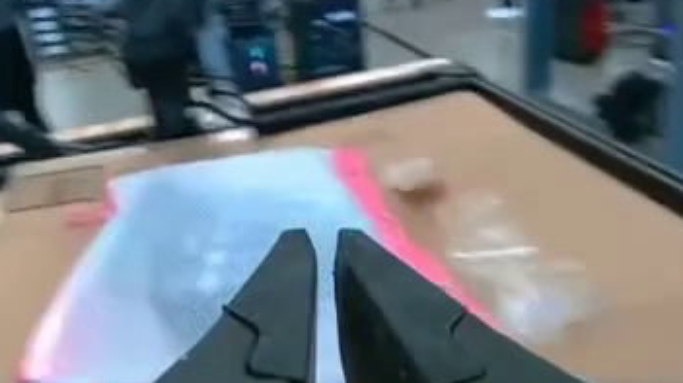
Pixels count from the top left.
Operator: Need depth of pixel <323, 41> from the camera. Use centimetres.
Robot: roughly 239.7 centimetres
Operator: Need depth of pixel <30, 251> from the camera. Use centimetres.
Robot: roughly 53.2 centimetres
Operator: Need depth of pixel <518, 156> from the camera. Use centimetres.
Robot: roughly 57.7 centimetres
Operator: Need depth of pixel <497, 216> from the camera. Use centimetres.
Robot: roughly 48.7 centimetres
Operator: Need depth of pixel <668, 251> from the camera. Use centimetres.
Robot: roughly 42.5 centimetres
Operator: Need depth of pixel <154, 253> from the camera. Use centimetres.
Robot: roughly 38.4 centimetres
